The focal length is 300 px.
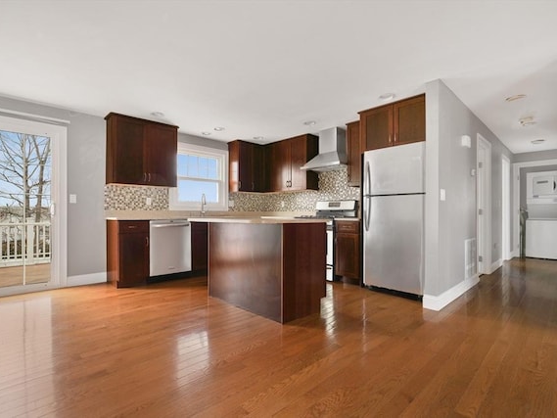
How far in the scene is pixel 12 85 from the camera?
122 inches

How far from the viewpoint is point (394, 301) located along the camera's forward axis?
3.27 meters

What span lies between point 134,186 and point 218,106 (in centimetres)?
178

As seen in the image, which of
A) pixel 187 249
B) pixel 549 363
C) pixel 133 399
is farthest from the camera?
pixel 187 249

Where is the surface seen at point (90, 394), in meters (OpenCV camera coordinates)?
(-0.98, 0.97, 1.57)

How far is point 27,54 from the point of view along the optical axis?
8.12 feet

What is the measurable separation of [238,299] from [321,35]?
2.44 metres

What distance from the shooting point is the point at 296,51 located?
8.11 feet

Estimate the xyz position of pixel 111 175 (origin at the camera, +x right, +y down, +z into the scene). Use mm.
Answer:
(-2223, -441, 4010)

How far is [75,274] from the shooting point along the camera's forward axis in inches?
153

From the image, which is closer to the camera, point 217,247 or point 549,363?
point 549,363

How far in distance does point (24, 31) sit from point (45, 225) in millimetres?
2413

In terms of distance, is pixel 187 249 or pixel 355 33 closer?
pixel 355 33

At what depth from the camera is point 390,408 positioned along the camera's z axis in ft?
4.87

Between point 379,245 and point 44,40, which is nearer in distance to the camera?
point 44,40

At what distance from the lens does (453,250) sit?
3.32 meters

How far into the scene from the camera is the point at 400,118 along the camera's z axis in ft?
11.4

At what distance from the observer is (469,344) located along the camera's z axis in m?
2.22

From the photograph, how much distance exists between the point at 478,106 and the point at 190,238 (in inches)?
161

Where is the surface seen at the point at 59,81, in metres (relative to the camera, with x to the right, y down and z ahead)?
(-2.19, -1.27, 3.00)

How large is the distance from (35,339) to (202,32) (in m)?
2.57

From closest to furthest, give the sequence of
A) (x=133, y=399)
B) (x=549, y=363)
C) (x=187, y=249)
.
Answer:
(x=133, y=399) → (x=549, y=363) → (x=187, y=249)

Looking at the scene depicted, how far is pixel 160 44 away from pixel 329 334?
8.56 ft
